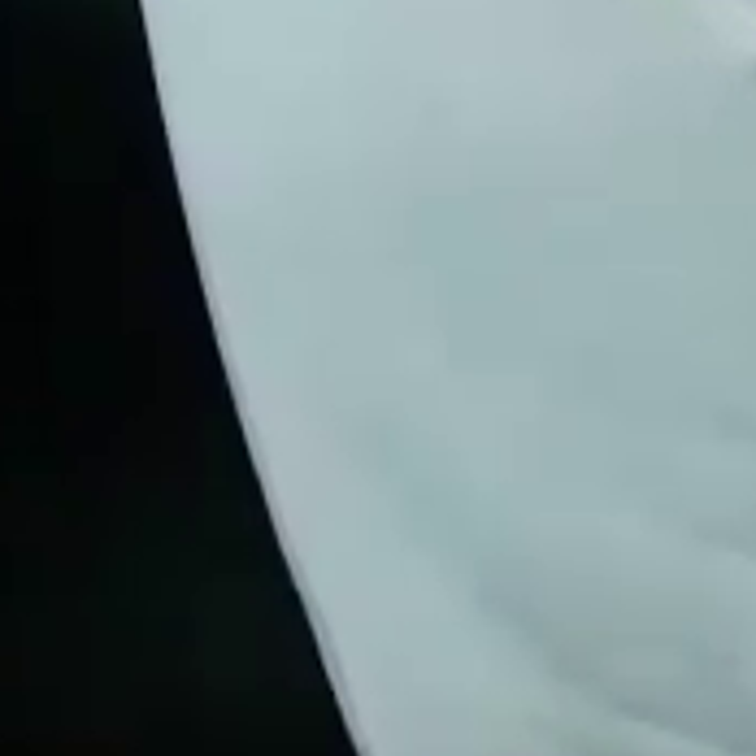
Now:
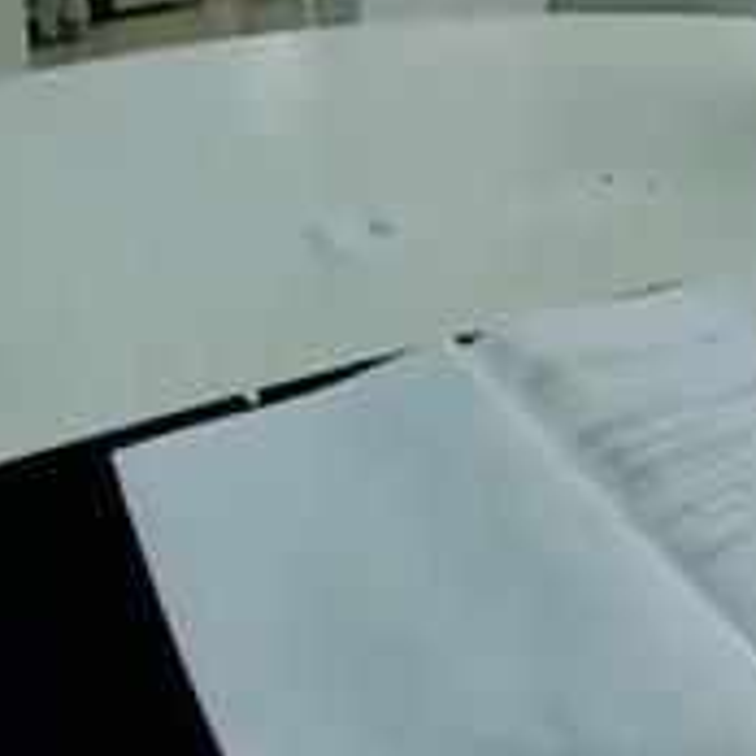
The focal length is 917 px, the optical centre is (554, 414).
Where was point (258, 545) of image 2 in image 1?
[332, 65]
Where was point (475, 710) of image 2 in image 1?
[674, 345]
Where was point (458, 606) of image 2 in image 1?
[644, 189]
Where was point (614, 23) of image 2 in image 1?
out of view
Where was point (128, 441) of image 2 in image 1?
out of view
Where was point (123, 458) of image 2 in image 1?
out of view
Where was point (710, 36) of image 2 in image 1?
out of view
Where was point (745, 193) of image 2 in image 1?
out of view
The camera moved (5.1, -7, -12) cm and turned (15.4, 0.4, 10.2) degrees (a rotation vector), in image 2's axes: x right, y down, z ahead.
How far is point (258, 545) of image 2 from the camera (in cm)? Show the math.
In image 1: (332, 65)
Lens distortion: too large to triangulate
Depth ≈ 35.3 cm
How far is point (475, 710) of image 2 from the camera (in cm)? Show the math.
In image 1: (674, 345)
Lens distortion: too large to triangulate
Depth ≈ 30.0 cm
